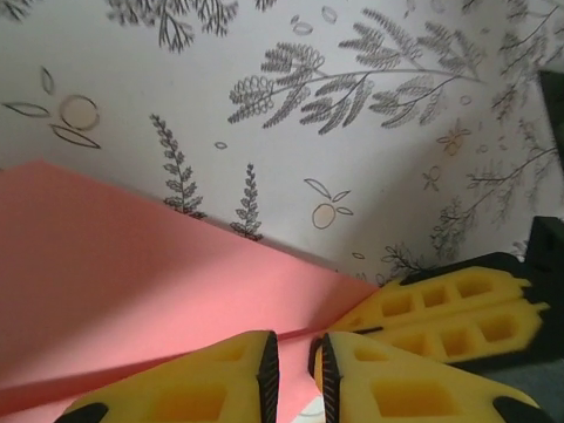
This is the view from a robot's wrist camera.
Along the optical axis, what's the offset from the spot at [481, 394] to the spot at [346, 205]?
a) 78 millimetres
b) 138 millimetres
a

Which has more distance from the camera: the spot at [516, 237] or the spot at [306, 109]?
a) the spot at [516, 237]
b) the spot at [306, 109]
a

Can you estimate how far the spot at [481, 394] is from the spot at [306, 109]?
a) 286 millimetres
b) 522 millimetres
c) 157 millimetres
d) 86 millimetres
d

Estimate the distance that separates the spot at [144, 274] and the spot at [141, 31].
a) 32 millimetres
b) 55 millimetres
b

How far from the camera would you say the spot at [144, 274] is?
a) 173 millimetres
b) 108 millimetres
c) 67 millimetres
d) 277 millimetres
b

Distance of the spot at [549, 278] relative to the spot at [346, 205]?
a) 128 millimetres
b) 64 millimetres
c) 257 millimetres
b

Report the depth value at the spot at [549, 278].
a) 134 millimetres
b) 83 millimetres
a

